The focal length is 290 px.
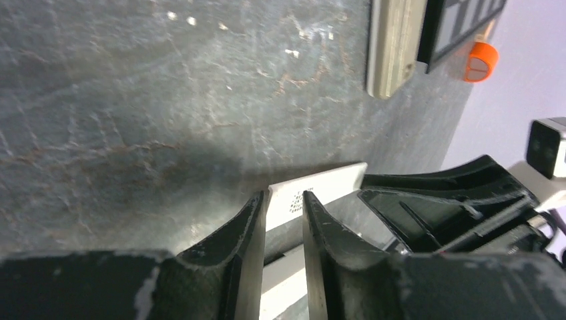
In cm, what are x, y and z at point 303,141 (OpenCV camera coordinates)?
(1.0, -1.2, 18.3)

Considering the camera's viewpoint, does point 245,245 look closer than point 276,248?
Yes

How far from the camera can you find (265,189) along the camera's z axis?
0.17 m

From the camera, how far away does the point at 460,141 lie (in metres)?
0.69

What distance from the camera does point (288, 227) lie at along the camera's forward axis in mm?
208

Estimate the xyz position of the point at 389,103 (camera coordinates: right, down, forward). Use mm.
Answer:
(96, -55, 272)

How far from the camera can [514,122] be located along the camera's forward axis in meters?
0.62

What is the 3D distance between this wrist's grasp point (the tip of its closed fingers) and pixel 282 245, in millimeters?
77

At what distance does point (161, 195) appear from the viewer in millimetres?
116

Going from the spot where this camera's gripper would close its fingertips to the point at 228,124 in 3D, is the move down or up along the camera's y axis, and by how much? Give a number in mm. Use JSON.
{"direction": "up", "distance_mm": 35}

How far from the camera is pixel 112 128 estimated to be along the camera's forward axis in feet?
0.30

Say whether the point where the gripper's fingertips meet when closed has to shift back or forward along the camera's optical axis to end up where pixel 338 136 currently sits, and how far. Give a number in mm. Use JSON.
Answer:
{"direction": "forward", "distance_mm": 68}

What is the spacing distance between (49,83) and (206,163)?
63 millimetres

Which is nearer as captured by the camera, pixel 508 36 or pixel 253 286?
pixel 253 286

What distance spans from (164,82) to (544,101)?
0.76m

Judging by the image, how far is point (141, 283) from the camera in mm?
32

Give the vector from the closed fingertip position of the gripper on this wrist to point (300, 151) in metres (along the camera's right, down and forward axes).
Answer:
(0.010, -0.024, 0.035)

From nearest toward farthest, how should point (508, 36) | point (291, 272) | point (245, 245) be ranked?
point (245, 245) → point (291, 272) → point (508, 36)

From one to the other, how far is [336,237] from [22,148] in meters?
0.09

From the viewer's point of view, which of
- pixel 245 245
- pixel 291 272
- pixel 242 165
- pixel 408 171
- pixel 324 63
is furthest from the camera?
pixel 408 171

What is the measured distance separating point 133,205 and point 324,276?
0.266ft

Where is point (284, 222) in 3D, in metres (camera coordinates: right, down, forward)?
(-0.002, 0.040, 0.187)

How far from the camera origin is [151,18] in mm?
90

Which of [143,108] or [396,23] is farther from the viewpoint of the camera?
[396,23]

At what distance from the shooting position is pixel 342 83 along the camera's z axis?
0.634ft

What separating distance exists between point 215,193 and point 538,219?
237 mm

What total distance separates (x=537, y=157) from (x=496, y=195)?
0.189ft
